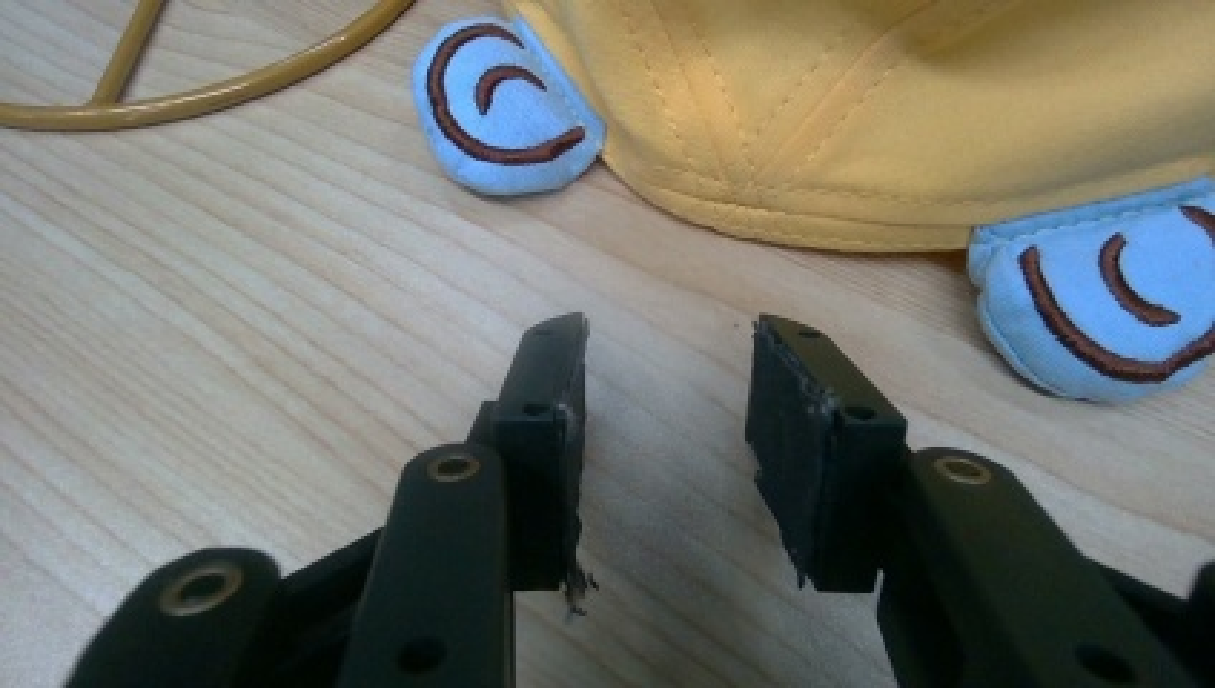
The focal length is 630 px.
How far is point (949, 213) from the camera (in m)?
0.115
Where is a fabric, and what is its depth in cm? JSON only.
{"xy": [849, 124], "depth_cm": 11.5}
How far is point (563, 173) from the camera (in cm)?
13.8
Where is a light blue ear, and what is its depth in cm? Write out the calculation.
Pixel: (1090, 273)
Endpoints: (1086, 207), (1129, 400)
Apparent span = √((1129 - 1086)² + (400 - 207)²) = 198 px
Physical span ≈ 3.5 cm
Distance from the camera = focal length × physical span / apparent span = 630 × 3.5 / 198 = 11.1 cm
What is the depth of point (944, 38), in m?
0.104
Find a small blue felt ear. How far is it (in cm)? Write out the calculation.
Pixel: (511, 127)
Endpoints: (436, 157), (558, 67)
Apparent span = √((558 - 436)² + (157 - 67)²) = 152 px
Physical span ≈ 3.5 cm
Distance from the camera = focal length × physical span / apparent span = 630 × 3.5 / 152 = 14.5 cm
